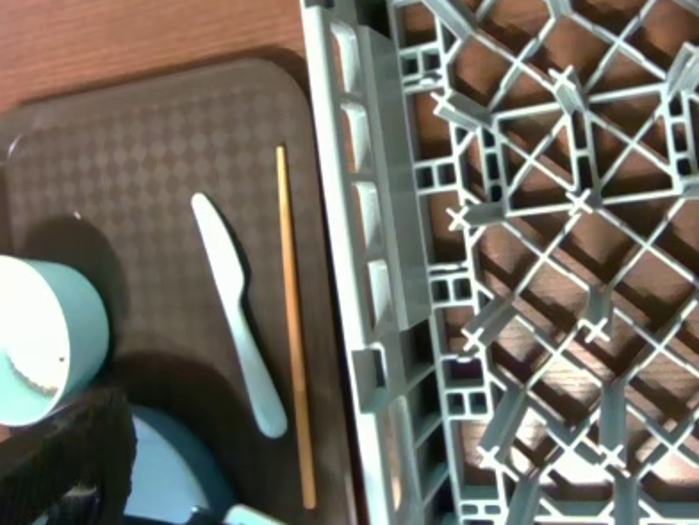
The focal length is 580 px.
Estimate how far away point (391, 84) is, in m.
0.329
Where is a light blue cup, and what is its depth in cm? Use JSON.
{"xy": [16, 299], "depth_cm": 43.2}
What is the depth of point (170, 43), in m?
0.407
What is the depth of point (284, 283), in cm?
38.2
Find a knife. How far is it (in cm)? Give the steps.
Position in the image: (270, 415)
Endpoints: (204, 194), (276, 436)
Size in the image = sqrt((276 - 204)^2 + (436 - 194)^2) = 252 px
True size ≈ 17.0 cm
Distance = focal length * true size / size in the image = 580 * 17.0 / 252 = 39.1 cm
